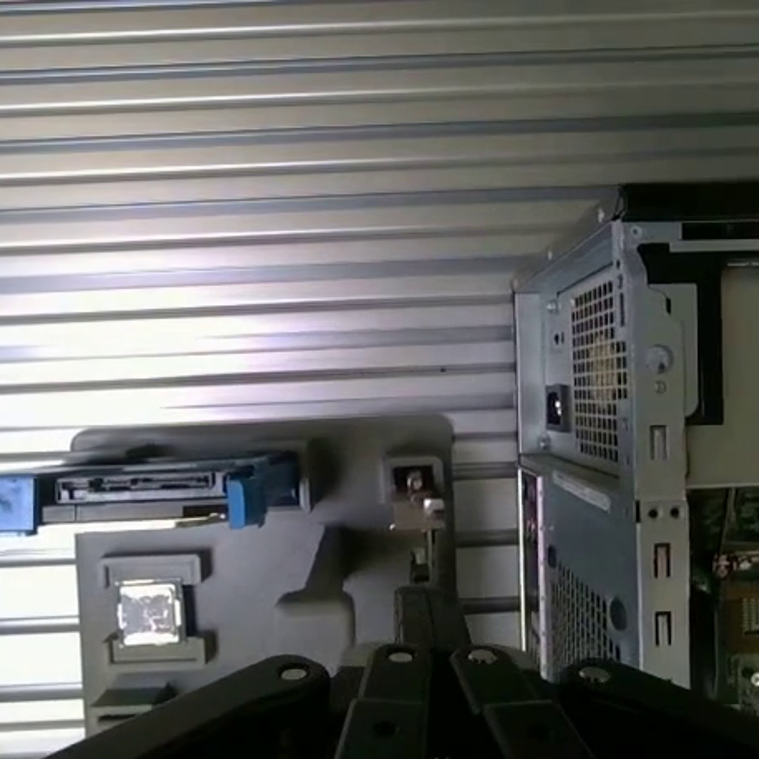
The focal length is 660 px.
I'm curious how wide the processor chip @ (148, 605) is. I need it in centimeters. 3.6 cm
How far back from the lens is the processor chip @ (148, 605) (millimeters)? 360 mm
